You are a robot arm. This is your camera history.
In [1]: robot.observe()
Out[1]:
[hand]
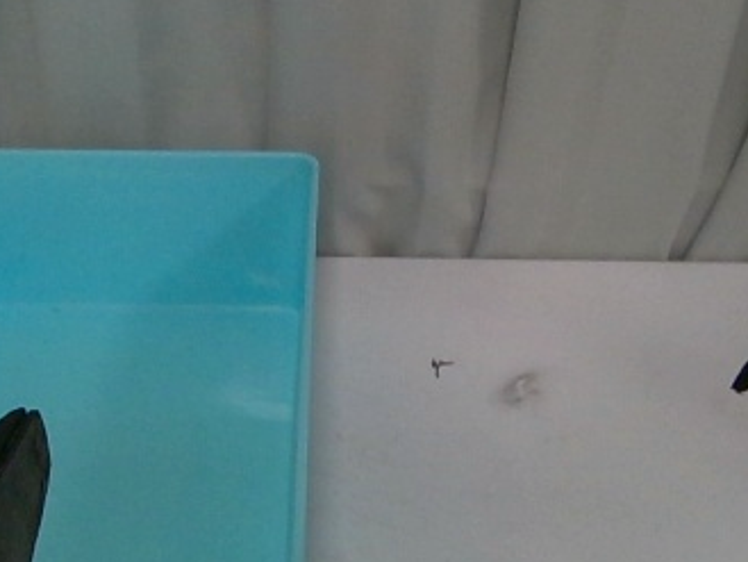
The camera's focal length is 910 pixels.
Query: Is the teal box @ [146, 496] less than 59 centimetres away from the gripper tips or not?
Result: yes
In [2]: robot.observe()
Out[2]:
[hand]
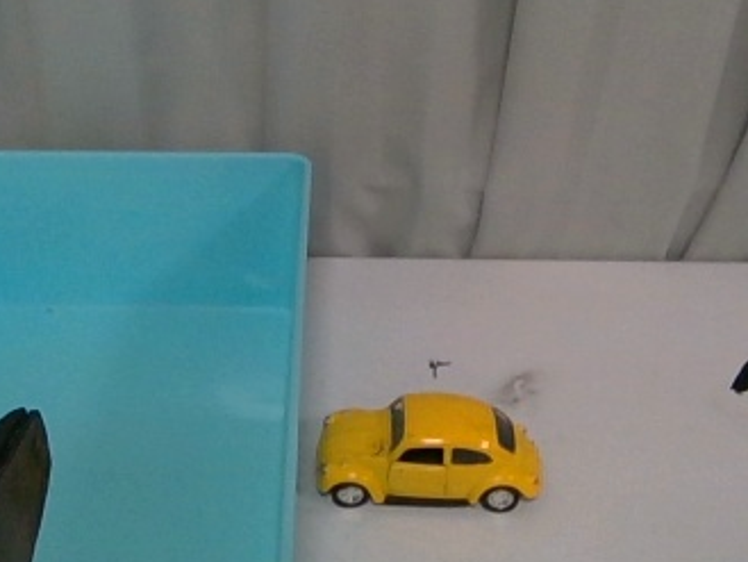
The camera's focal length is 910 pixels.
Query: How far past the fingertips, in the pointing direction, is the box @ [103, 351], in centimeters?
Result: approx. 33.4 centimetres
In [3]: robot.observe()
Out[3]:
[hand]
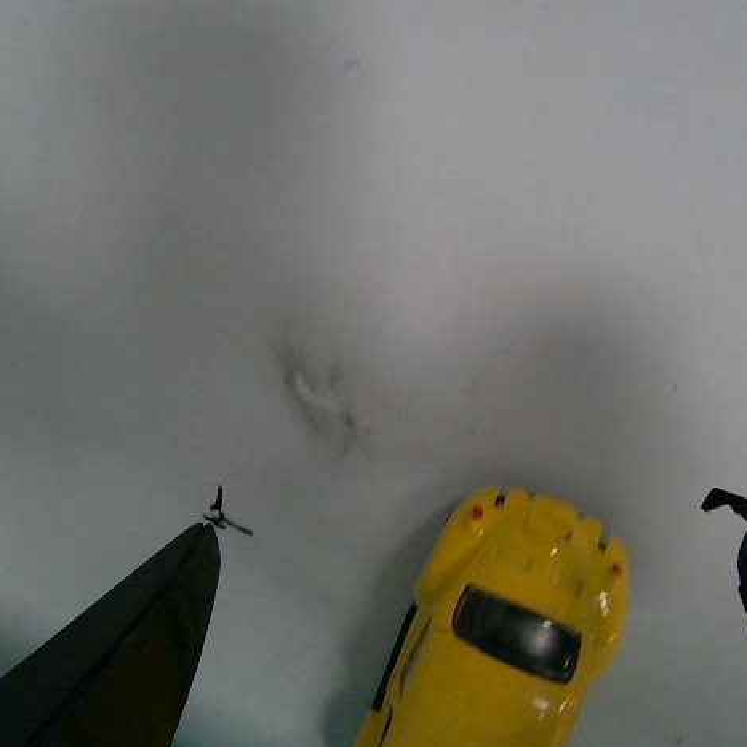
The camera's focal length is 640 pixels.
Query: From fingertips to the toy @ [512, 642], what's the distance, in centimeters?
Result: approx. 3.7 centimetres
